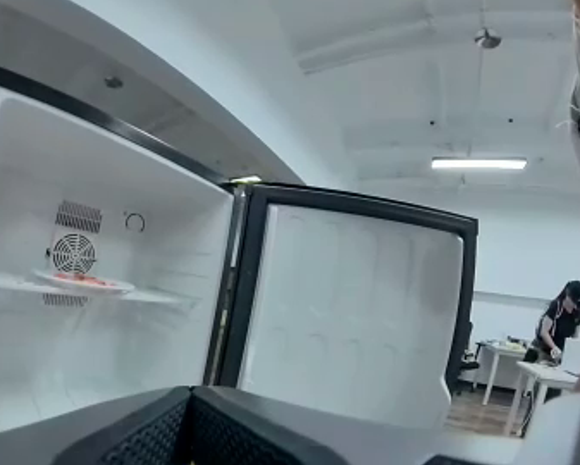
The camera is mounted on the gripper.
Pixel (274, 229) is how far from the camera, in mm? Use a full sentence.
The range from the camera to pixel (274, 229) is 423 mm.

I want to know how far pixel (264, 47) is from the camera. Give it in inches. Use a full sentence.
The estimated depth of pixel (264, 47) from the camera is 85.3 in.

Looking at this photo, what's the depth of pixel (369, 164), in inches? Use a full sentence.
Pixel (369, 164) lies at roughly 174.4 in from the camera.

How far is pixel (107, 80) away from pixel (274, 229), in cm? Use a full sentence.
The direct distance between pixel (107, 80) and pixel (274, 229) works out to 293.6 cm.

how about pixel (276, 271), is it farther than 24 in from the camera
Nope

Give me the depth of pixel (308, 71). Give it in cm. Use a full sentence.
Relative to the camera, pixel (308, 71) sits at a depth of 278.5 cm.

